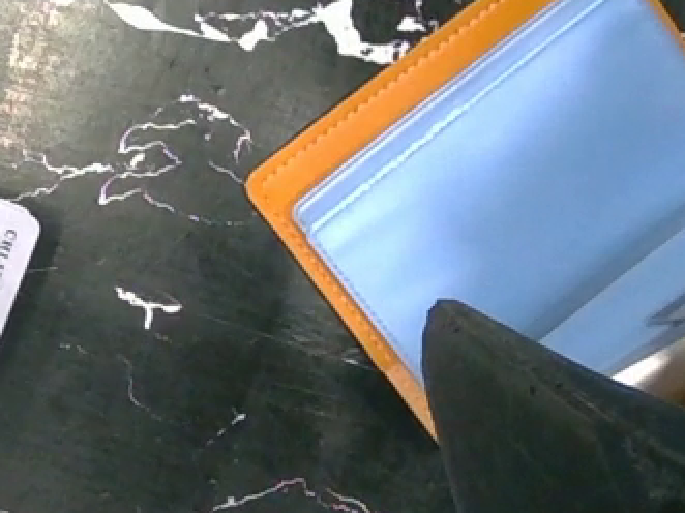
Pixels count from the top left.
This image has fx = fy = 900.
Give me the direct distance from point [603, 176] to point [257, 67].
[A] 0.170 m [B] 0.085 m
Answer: B
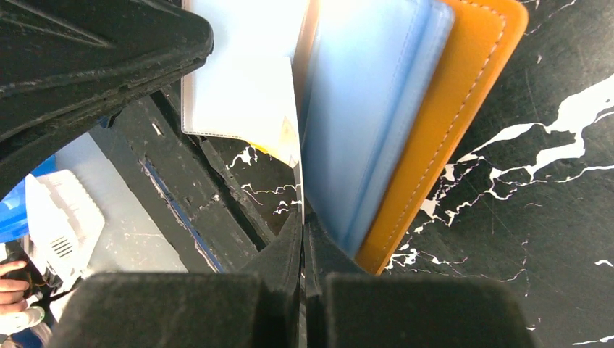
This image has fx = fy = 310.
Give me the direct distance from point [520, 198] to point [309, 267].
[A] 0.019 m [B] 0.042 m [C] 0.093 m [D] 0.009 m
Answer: C
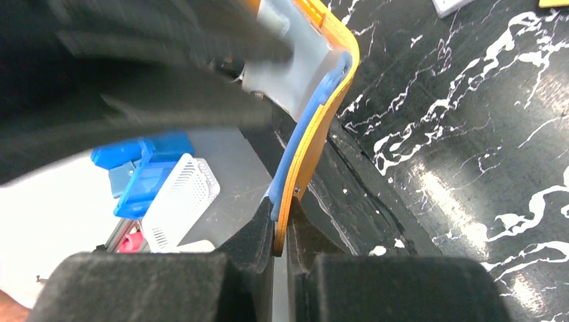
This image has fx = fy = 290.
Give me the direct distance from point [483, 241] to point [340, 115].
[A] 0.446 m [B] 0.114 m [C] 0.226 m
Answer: C
